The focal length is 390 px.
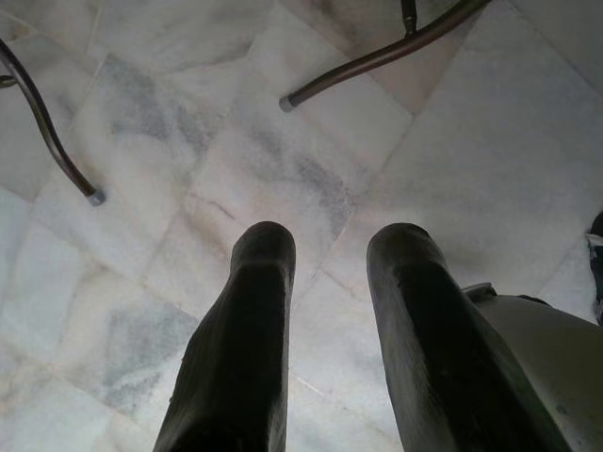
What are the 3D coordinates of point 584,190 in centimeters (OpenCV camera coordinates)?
(44.0, -5.5, 59.7)

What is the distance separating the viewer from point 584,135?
597 millimetres

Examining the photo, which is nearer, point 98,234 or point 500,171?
point 500,171

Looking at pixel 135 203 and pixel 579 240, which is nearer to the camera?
pixel 579 240

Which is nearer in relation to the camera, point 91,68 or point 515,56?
point 515,56

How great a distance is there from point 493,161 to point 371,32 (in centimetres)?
29.0

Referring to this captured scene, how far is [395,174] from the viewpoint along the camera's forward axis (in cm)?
63.9

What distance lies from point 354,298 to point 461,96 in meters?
0.38

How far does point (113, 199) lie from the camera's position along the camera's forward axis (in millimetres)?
723

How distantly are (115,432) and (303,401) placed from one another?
0.38 meters

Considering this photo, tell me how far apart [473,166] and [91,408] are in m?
0.83

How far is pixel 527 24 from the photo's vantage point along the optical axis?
1.964 ft

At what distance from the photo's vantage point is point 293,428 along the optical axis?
68.8 cm

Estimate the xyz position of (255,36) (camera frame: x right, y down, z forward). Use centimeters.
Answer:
(-8.2, -32.8, 66.3)

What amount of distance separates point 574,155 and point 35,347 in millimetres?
1036

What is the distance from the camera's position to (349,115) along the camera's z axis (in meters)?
0.65

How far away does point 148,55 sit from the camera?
0.70m

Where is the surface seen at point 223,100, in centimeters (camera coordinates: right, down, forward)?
(-14.1, -22.2, 67.9)

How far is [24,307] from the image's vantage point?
767mm

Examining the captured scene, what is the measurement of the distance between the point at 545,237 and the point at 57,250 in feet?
2.88

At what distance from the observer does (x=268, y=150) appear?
2.199 feet
